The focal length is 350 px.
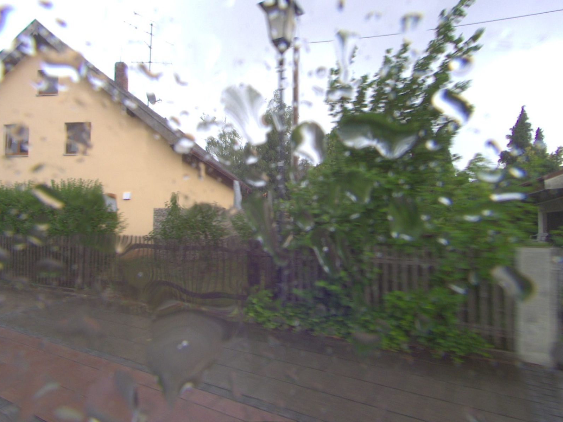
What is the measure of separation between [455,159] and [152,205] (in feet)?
34.4

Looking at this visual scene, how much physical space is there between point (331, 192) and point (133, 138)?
10.3 meters

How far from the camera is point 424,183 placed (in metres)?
4.93

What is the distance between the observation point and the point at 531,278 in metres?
3.46

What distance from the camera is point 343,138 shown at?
4870 millimetres

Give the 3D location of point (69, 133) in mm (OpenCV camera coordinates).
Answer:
(-8189, -2876, 13043)

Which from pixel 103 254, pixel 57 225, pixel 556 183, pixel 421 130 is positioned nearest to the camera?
pixel 421 130

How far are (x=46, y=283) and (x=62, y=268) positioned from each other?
1.90ft

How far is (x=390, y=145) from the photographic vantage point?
14.1 feet

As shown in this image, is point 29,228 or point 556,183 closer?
point 29,228

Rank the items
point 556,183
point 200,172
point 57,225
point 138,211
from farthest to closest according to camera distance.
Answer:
1. point 556,183
2. point 200,172
3. point 138,211
4. point 57,225

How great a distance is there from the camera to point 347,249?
4.37m

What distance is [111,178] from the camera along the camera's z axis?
1266 centimetres

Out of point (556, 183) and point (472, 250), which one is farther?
point (556, 183)

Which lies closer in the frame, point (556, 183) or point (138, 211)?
point (138, 211)

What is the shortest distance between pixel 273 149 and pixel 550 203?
2613 cm

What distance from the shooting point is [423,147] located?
517 centimetres

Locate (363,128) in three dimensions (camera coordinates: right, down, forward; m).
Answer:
(1.23, -1.19, 5.29)

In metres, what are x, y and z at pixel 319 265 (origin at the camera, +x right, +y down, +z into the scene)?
(0.49, 0.68, 4.52)

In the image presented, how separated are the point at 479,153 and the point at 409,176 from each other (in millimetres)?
3128

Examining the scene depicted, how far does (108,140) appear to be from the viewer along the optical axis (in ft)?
41.8

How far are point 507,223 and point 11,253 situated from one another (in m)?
9.23

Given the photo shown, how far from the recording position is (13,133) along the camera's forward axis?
13395 millimetres
